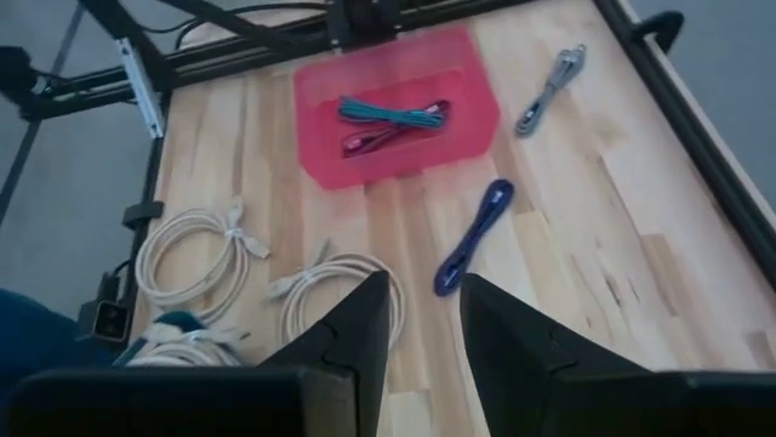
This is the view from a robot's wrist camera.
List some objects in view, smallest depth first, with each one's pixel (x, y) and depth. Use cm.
1. white coiled cable: [166, 345], 38.0 cm
2. white coiled cable: [294, 289], 47.2 cm
3. dark blue cable bundle: [498, 196], 48.8 cm
4. white coiled cable: [233, 262], 51.5 cm
5. teal cable bundle: [353, 111], 57.7 cm
6. pink plastic tray: [415, 71], 60.5 cm

